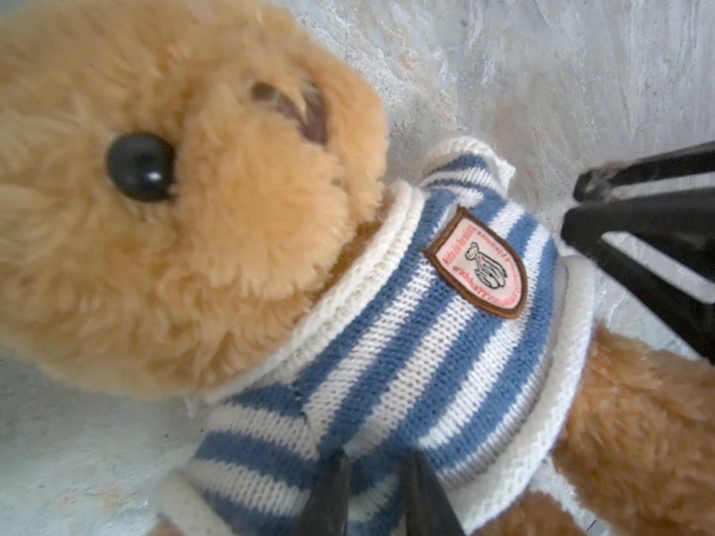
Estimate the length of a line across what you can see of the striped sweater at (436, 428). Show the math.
True size ≈ 7.2 cm
Edges: (307, 316), (515, 498)
Size in pixels = √((515 − 307)² + (498 − 316)²) = 276 px
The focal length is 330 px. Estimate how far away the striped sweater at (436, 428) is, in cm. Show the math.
Distance = focal length × true size ÷ size in pixels = 330 × 7.2 ÷ 276 = 8.6 cm
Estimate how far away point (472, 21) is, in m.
0.218
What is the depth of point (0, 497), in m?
0.123
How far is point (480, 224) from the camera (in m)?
0.114
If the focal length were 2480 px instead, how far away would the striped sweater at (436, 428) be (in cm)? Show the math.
Distance = focal length × true size ÷ size in pixels = 2480 × 7.2 ÷ 276 = 64.7 cm
